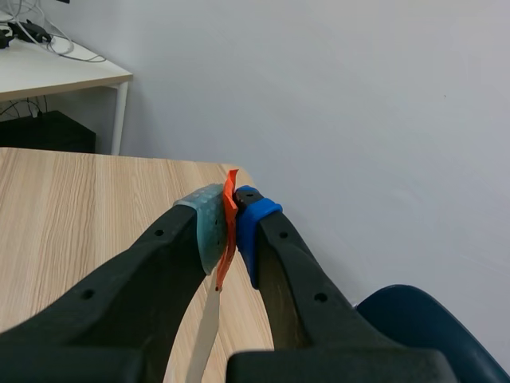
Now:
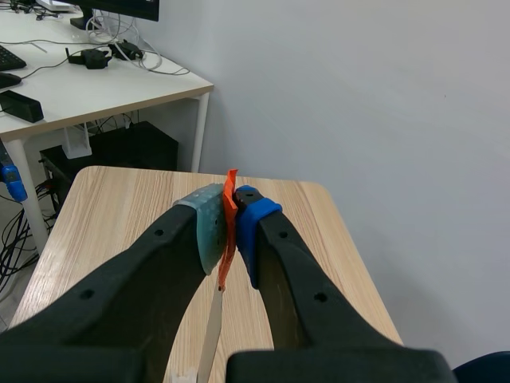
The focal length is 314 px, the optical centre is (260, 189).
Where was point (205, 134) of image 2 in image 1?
[125, 125]
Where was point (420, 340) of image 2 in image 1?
hidden
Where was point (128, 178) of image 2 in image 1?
[45, 159]
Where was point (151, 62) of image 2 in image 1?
[61, 47]
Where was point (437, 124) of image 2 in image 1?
[336, 112]
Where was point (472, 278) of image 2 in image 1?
[369, 243]
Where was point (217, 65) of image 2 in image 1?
[136, 54]
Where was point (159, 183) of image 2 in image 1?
[80, 164]
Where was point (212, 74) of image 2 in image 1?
[130, 63]
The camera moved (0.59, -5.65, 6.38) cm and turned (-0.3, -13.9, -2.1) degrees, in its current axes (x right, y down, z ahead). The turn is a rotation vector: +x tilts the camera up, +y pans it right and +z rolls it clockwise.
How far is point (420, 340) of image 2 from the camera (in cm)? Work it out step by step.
Match in image 1: hidden, so can't triangulate
Depth by eye ~ 104.7 cm
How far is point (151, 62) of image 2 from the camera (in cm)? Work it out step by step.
Match in image 1: (61, 47)
Lens distortion: small
With the camera's turn undone = (61, 47) rotated by (0.3, 13.9, 2.1) degrees = (159, 55)
Parallax in x = 159 - 151 = 8 px, too small to triangulate
Depth by eye ~ 122.0 cm
